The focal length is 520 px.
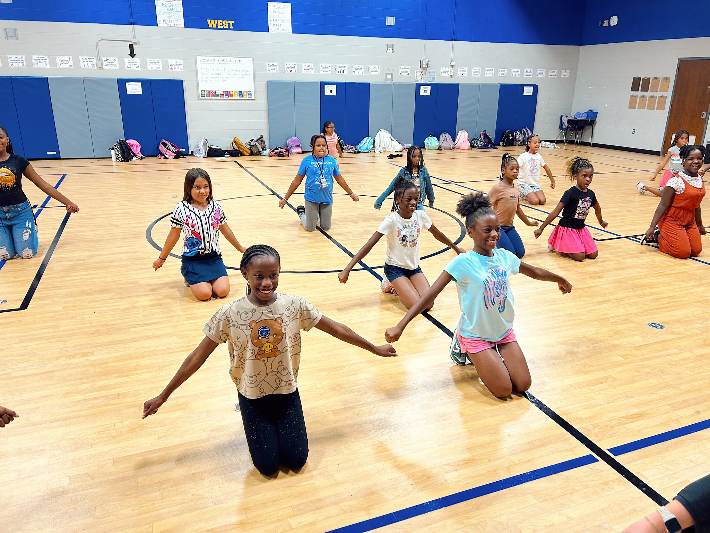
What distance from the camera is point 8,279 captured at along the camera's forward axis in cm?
498

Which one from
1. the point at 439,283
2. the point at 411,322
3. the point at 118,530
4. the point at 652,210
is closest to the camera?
the point at 118,530

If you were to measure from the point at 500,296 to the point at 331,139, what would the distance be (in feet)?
24.8

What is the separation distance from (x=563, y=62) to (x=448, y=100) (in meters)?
4.58

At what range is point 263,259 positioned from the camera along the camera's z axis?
2.27 meters

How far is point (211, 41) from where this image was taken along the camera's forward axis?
531 inches

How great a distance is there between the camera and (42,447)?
264 cm

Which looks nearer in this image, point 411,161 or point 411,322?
point 411,322

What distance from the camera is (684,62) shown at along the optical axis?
46.6 feet

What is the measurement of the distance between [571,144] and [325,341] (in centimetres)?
1684

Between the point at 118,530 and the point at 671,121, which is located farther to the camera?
the point at 671,121

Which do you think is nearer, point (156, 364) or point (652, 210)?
point (156, 364)

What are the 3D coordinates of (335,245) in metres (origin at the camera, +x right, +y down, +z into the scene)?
(-0.24, -0.25, 6.22)

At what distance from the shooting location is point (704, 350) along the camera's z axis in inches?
147

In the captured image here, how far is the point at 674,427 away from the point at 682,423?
68 millimetres

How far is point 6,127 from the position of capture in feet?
40.4

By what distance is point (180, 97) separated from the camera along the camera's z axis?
13.5 metres

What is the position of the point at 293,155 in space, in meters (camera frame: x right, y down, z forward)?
(-1.74, -3.11, 14.51)

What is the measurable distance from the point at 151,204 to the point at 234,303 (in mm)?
6467

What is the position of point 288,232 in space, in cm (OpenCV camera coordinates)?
(-86, -45, 675)

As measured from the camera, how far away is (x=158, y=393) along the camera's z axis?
3168 millimetres

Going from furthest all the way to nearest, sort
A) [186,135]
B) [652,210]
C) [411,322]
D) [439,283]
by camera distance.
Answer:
[186,135]
[652,210]
[411,322]
[439,283]

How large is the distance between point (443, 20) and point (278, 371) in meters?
15.8
